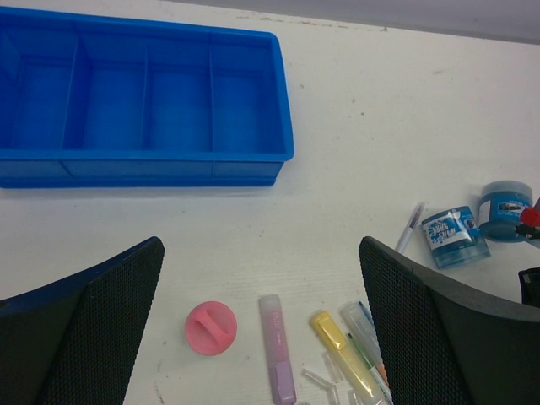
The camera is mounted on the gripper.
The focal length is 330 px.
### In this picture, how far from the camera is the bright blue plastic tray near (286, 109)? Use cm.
40 cm

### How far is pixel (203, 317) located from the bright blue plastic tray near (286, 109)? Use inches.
10 in

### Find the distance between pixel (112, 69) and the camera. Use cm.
46 cm

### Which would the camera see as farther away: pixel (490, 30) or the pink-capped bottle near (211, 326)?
pixel (490, 30)

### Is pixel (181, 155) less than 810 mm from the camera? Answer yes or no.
yes

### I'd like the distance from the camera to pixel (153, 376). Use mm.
344 mm

